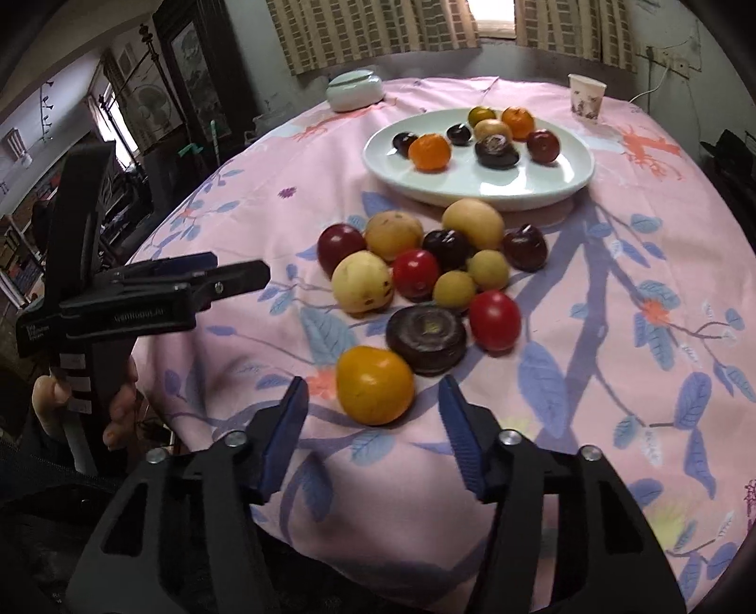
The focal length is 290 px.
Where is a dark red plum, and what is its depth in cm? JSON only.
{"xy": [341, 243], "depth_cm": 20.0}
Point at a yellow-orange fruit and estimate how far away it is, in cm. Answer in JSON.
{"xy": [374, 384], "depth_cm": 12.6}
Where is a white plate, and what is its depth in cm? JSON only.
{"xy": [477, 182], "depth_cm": 25.2}
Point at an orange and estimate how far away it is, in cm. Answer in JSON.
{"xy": [429, 152], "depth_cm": 25.8}
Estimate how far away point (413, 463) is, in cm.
10.8
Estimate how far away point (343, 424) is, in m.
0.13
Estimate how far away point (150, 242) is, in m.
0.39
